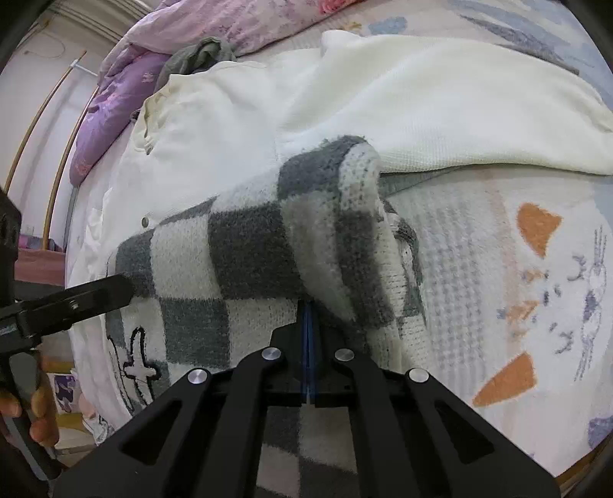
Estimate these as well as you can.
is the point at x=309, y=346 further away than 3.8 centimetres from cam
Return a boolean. true
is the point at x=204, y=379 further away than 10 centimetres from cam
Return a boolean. false
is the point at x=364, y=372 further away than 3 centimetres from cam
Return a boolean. true
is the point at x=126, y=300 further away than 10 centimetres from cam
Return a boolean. true
